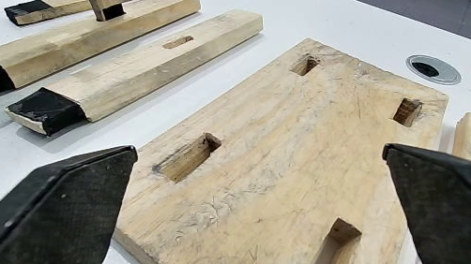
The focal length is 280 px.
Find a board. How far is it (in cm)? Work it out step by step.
Location: (261, 209)
Endpoints: (142, 149), (403, 233)
Span in pixels = sqrt((403 - 142)**2 + (233 - 149)**2) = 274 px
Physical span ~ 14.1 cm
Distance from the camera = focal length * physical span / span in pixels = 280 * 14.1 / 274 = 14.4 cm
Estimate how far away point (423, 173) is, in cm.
7.6
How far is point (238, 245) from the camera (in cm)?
12.4
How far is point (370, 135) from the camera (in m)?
0.189
